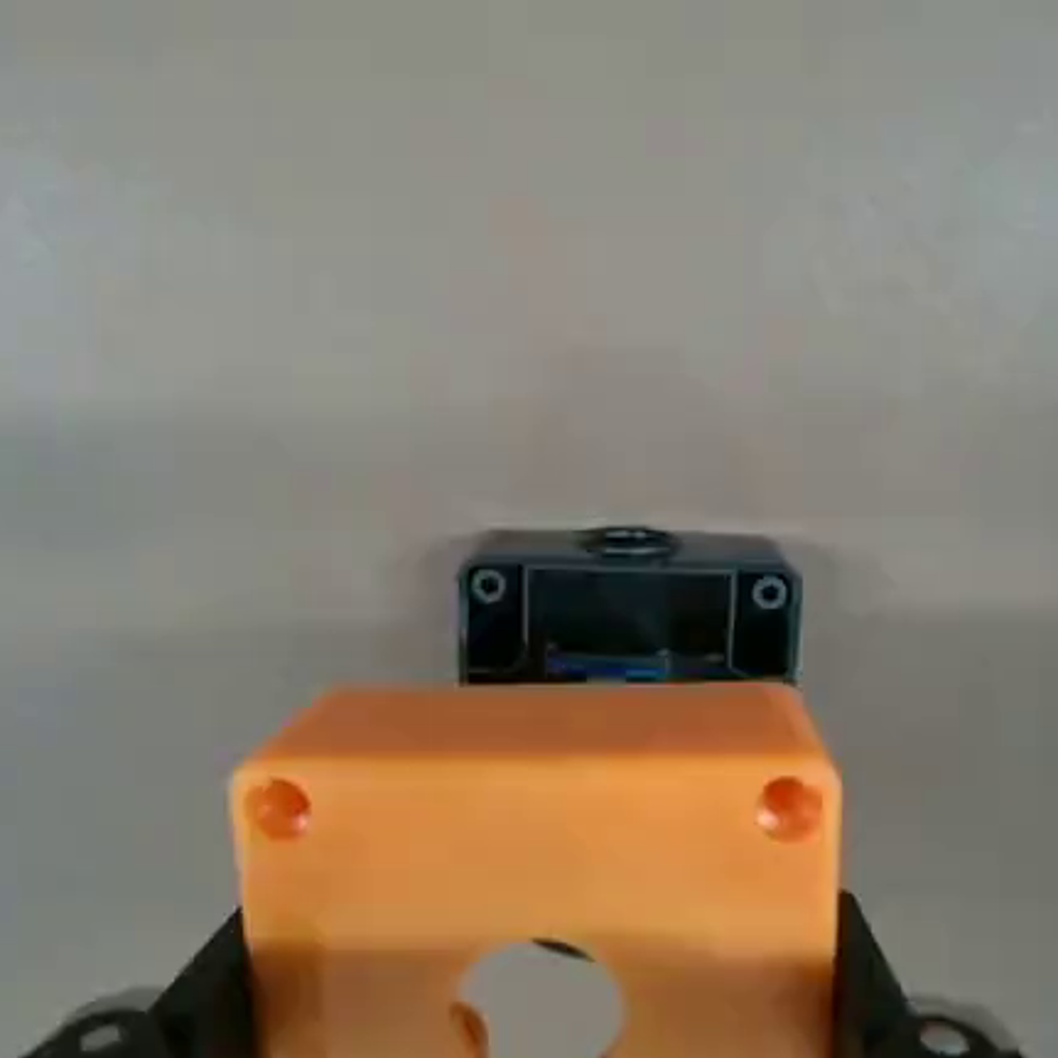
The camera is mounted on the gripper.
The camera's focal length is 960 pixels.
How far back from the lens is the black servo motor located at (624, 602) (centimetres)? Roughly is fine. 19 centimeters
